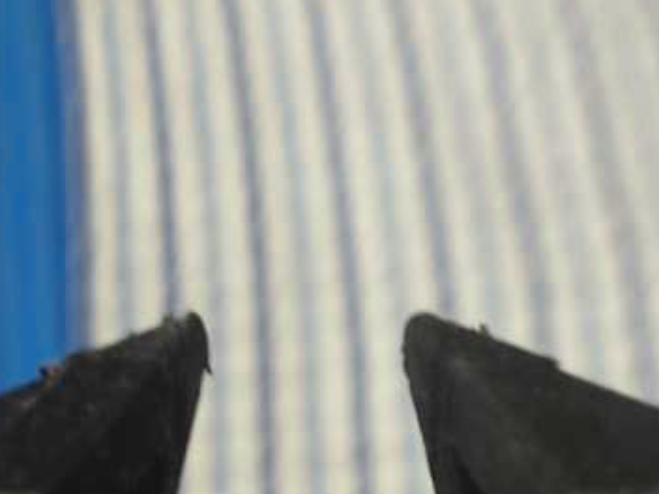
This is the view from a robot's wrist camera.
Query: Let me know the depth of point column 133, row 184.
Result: 38.6cm.
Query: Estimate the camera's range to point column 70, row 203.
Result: The depth is 38.6cm.
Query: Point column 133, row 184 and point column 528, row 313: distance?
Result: It comes to 13.0cm.
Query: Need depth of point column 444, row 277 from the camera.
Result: Depth: 36.4cm.
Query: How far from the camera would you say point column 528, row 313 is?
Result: 35.7cm or so.
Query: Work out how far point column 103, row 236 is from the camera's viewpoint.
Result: It's about 38.0cm away.
